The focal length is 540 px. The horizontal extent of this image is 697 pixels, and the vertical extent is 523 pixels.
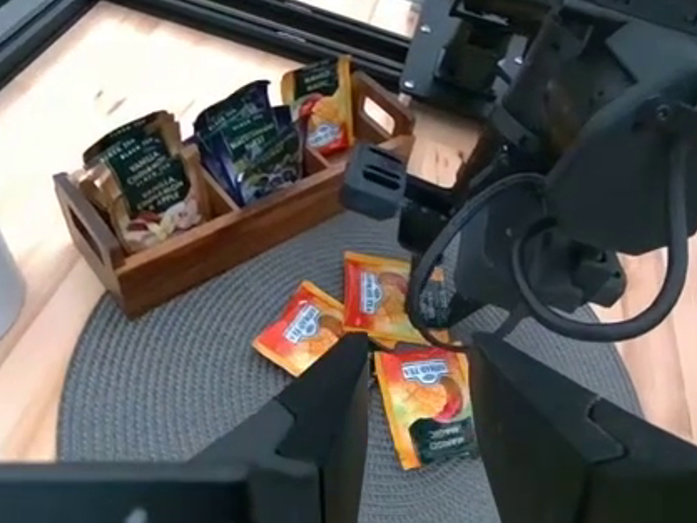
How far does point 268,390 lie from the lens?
1.081ft

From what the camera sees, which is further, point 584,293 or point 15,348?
point 15,348

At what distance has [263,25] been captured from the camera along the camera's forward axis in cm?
53.0

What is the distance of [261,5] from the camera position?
55.0cm

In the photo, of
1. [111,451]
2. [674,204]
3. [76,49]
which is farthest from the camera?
[76,49]

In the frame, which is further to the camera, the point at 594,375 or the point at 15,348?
the point at 594,375

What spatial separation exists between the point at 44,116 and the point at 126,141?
15.6 centimetres

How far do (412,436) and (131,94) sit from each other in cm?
35.6

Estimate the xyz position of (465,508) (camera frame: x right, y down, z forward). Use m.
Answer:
(0.068, 0.144, 0.309)

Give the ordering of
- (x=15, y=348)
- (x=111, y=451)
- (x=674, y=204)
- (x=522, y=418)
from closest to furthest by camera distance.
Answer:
(x=522, y=418), (x=674, y=204), (x=111, y=451), (x=15, y=348)

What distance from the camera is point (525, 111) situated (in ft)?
0.838

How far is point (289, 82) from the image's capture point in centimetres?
38.9

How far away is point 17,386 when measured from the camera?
11.98 inches

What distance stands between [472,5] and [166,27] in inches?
11.32

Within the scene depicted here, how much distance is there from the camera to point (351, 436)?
0.262 feet

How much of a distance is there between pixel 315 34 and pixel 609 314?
384 millimetres

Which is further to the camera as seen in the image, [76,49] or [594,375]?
[76,49]

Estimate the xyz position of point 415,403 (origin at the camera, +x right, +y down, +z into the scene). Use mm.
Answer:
(42, 89, 338)

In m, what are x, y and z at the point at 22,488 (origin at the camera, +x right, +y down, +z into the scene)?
(-0.021, 0.014, 0.035)

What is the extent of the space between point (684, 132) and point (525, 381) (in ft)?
0.494

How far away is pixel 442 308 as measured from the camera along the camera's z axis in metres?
0.364

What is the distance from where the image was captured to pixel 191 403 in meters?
0.316

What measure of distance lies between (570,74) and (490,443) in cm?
17.9
